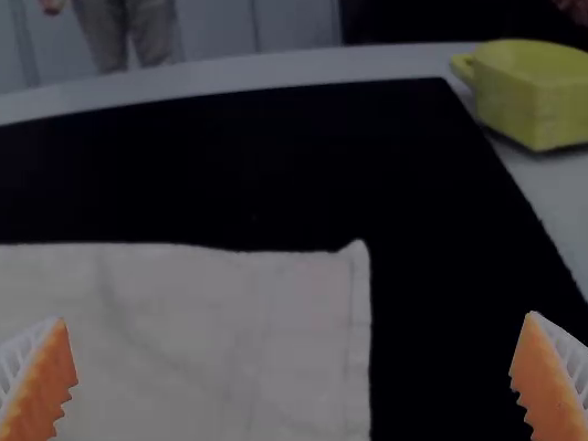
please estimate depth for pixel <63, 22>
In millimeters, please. About 3339 millimeters from the camera.
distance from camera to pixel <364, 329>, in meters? Roughly 0.392 meters.
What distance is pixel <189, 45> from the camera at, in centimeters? Approximately 344.3 centimeters.
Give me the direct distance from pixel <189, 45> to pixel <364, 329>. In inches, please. The distance is about 130.3 inches.
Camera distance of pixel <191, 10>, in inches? About 130.8 inches from the camera.
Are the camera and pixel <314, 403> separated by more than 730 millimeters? no
